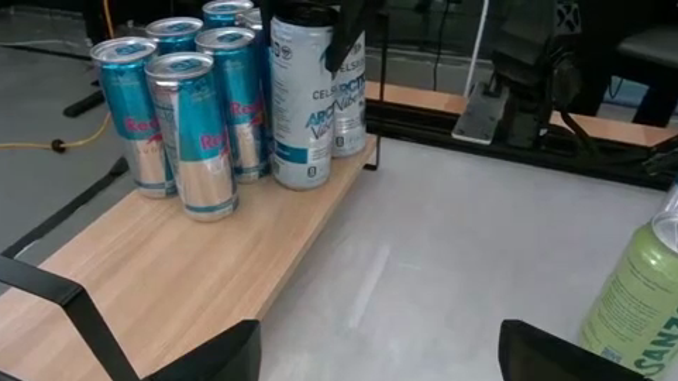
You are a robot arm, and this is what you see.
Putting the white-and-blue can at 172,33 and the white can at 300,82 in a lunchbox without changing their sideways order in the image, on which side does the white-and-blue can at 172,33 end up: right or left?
left

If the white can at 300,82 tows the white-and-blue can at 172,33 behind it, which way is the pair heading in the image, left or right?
right

